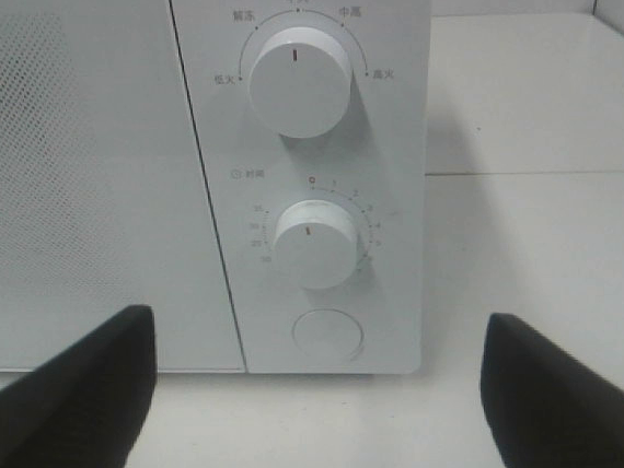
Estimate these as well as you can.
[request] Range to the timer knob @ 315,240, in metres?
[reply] 0.226
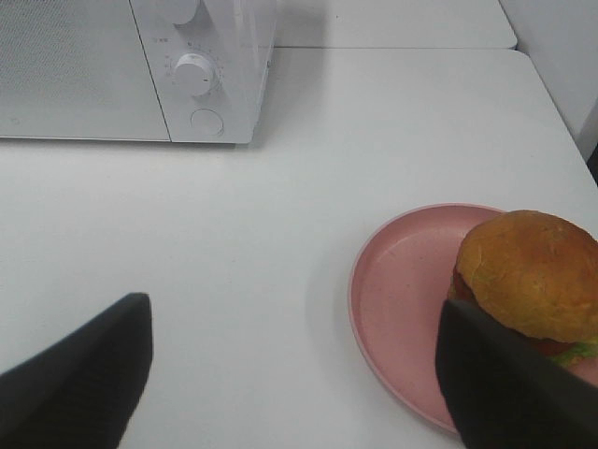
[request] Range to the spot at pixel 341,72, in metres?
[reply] 0.638
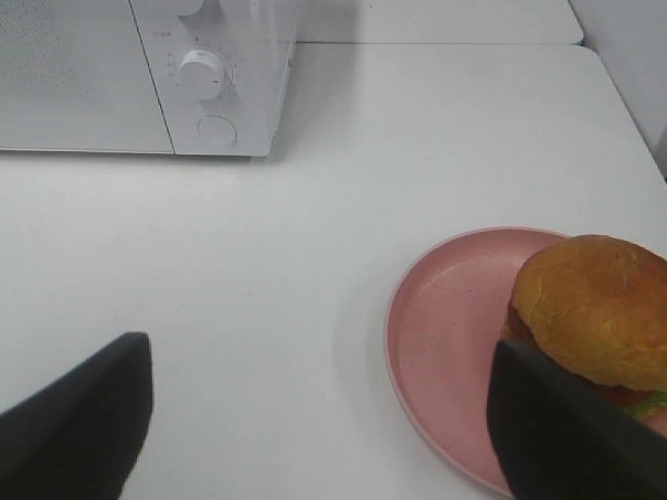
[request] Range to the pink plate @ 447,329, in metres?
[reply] 0.397
